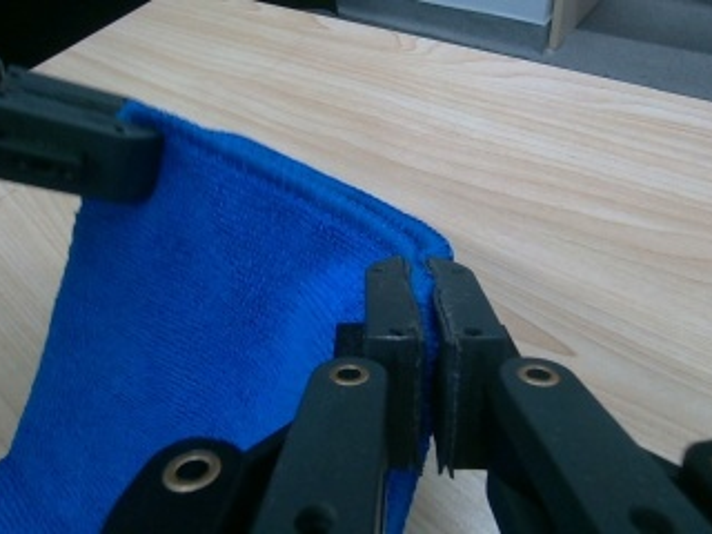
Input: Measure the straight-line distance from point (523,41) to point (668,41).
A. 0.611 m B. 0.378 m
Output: B. 0.378 m
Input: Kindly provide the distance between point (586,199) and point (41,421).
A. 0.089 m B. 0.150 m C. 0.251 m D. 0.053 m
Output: C. 0.251 m
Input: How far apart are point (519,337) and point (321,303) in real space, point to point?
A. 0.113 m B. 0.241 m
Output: A. 0.113 m
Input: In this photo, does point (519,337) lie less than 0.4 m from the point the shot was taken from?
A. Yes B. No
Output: A. Yes
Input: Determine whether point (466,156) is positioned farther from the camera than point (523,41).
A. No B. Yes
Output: A. No
